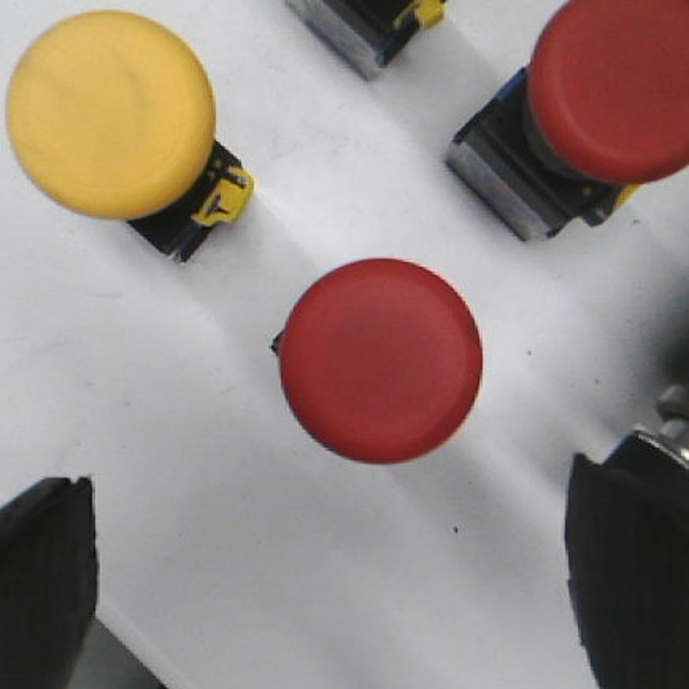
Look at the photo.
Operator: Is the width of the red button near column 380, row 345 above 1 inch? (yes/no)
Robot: yes
